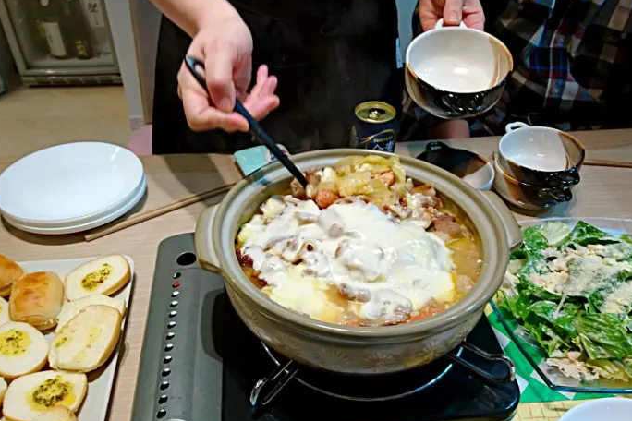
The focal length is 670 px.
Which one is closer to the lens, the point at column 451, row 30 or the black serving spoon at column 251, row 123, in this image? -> Comparing the point at column 451, row 30 and the black serving spoon at column 251, row 123, the smaller distance from the camera belongs to the black serving spoon at column 251, row 123.
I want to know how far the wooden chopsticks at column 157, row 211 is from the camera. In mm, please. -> The z-distance from the camera to the wooden chopsticks at column 157, row 211 is 796 mm.
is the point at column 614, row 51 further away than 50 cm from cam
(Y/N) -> Y
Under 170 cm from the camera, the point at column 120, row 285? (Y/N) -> Y
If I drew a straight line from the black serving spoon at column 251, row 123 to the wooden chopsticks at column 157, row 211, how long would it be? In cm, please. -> The wooden chopsticks at column 157, row 211 lies at a distance from the black serving spoon at column 251, row 123 of about 23.4 cm.
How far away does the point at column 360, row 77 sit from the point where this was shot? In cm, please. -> The estimated depth of the point at column 360, row 77 from the camera is 101.2 cm.
